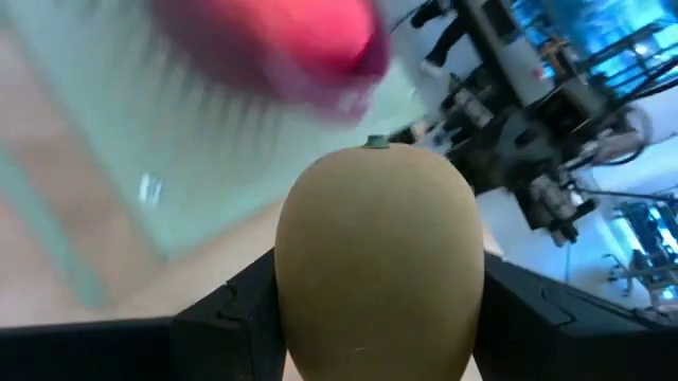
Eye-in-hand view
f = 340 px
Quick sanity check: is the olive-brown kiwi closer than 100 millimeters to the end effector tips? Format: JSON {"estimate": true}
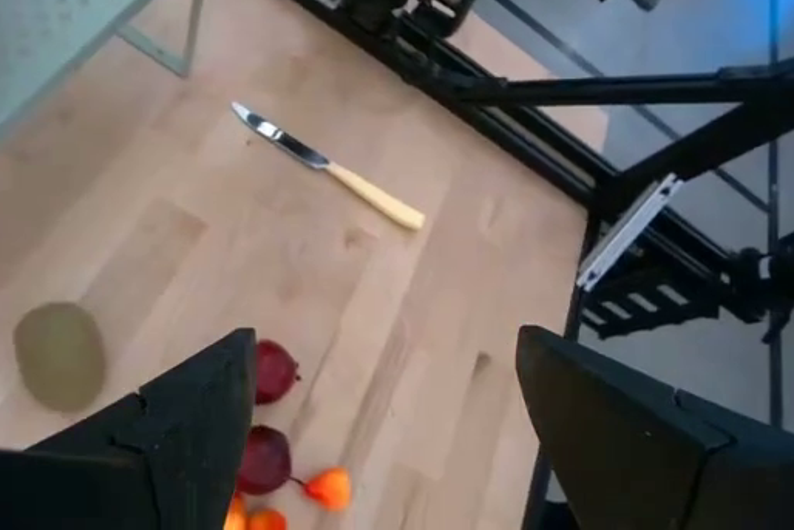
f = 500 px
Quick sanity check: is the fruit at [266, 462] closer than 120 millimeters to the end effector tips? Format: JSON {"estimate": false}
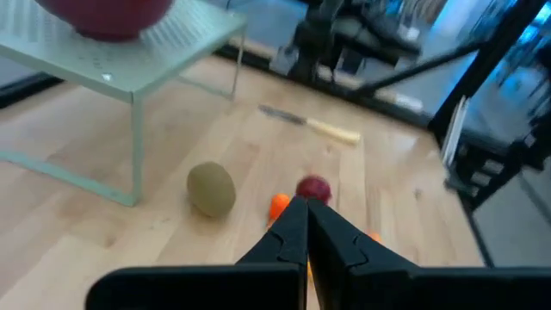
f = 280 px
Quick sanity check: is the kiwi closer than 600 millimeters to the end effector tips? Format: JSON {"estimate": true}
